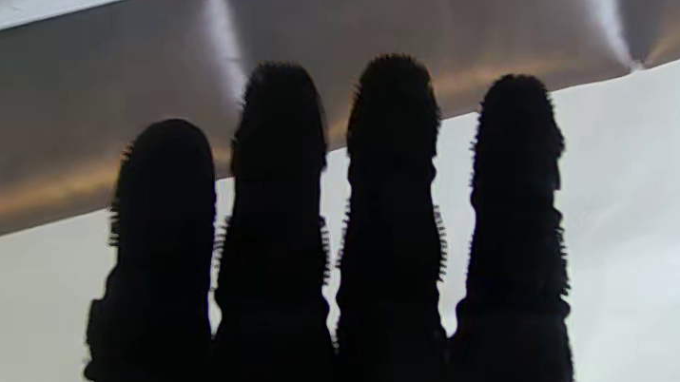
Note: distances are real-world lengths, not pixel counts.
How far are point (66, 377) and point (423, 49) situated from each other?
0.44 m

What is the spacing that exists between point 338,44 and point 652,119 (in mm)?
349

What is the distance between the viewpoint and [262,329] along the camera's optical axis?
85 mm

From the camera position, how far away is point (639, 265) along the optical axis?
55.0 centimetres

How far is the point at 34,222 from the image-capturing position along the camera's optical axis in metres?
0.46

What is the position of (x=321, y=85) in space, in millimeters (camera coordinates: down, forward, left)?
(-99, 482, 16)

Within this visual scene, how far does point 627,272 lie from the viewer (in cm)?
54.8

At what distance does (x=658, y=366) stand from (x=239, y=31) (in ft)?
1.84

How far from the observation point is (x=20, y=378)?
1.520 ft

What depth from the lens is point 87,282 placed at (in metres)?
0.47

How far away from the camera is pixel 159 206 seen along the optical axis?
0.09 metres

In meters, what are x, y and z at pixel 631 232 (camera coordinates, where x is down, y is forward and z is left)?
(0.044, 0.545, -0.312)

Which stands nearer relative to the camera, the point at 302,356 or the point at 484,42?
the point at 302,356

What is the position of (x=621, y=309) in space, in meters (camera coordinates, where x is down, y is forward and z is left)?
(0.126, 0.549, -0.301)

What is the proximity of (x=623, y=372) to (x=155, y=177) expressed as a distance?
1.978ft

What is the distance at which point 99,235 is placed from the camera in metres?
0.47

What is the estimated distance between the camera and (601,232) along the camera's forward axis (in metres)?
0.54

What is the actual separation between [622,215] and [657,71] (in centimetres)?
16.0

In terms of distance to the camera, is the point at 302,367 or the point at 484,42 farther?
the point at 484,42

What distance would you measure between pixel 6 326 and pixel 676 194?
668mm
